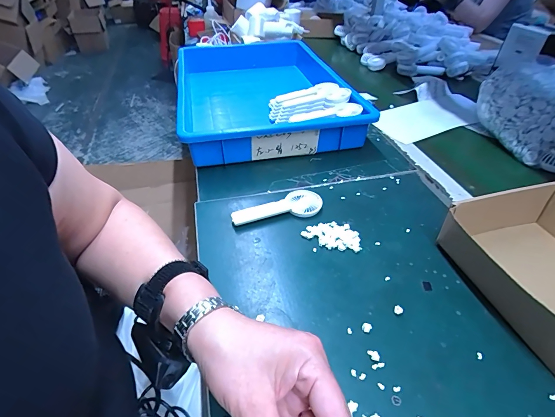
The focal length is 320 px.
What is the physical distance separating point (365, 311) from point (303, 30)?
106.3cm

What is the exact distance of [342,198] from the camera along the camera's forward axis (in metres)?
0.532

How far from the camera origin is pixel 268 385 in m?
0.206

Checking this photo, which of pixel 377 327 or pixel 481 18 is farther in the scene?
pixel 481 18

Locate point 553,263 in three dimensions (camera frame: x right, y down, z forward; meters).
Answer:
(0.352, 0.070, 0.406)

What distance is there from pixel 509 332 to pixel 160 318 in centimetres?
36.8

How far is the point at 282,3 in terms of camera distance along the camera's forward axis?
3.925 ft

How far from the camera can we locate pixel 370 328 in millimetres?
352

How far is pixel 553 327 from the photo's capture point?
0.302 metres

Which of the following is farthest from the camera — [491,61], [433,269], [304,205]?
[491,61]

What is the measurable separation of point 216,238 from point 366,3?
2.086 m

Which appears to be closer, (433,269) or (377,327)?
(377,327)

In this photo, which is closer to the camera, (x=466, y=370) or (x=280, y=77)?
(x=466, y=370)

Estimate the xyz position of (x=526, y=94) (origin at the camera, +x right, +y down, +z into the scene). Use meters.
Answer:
(0.510, -0.234, 0.654)

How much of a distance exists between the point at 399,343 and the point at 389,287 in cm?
7.4

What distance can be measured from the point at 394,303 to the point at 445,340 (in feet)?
0.204

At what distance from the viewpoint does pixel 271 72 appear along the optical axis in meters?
1.048

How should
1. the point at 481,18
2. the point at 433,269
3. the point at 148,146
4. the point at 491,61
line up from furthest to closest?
1. the point at 148,146
2. the point at 481,18
3. the point at 491,61
4. the point at 433,269

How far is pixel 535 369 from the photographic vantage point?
1.062ft

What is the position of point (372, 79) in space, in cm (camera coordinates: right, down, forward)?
(32.7, -44.3, 110.0)

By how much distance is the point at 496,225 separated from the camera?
0.464m

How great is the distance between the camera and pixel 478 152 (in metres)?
0.700

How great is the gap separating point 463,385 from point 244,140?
0.455m
